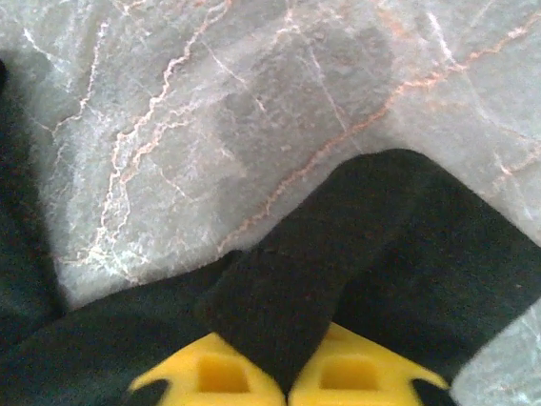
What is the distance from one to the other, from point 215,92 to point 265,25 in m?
0.017

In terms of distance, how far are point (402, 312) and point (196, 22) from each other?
3.12 inches

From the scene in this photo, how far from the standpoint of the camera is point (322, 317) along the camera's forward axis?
7.1cm

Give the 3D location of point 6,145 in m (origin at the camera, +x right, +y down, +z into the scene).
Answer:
(-0.063, -0.014, 0.091)

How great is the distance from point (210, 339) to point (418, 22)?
78 mm

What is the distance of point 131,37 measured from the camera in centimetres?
8.0

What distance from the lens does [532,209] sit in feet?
0.264

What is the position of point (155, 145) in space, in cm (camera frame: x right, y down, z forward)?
(-2.6, -1.3, 8.6)

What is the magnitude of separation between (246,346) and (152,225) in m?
0.039

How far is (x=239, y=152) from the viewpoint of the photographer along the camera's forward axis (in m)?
0.084

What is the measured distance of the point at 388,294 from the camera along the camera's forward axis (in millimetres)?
86

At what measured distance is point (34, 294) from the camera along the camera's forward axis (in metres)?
0.098

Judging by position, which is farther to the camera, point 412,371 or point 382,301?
point 382,301

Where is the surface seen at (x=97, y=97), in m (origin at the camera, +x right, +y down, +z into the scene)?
(-0.039, -0.024, 0.085)

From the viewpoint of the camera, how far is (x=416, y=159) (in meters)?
0.079

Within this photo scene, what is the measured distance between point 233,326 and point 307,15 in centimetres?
6.3

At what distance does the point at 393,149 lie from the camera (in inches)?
3.15

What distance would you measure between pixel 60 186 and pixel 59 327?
0.119 ft

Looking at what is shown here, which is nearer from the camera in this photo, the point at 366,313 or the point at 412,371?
the point at 412,371

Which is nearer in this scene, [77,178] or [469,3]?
[469,3]

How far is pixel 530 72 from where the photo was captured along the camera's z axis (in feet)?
0.237
